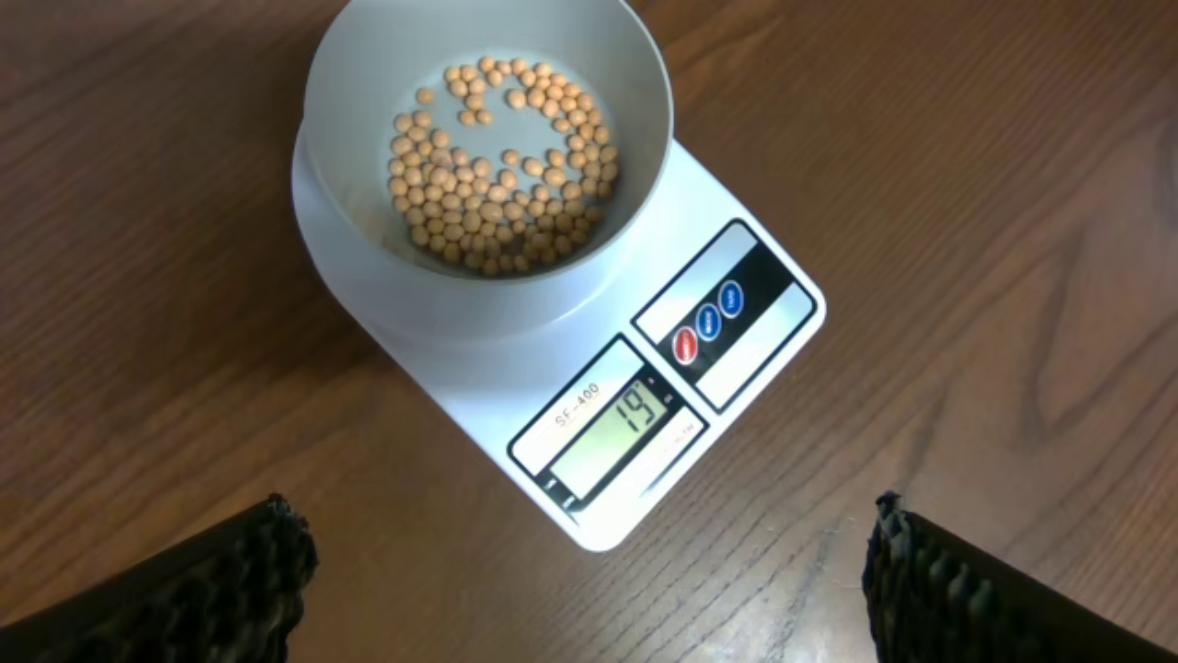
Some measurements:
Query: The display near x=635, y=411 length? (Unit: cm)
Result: close to 5.1 cm
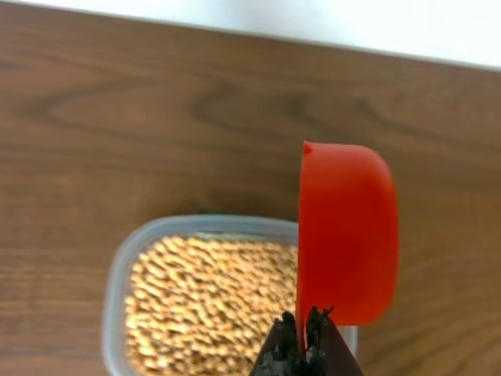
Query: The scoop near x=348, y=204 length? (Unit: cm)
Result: close to 5.7 cm
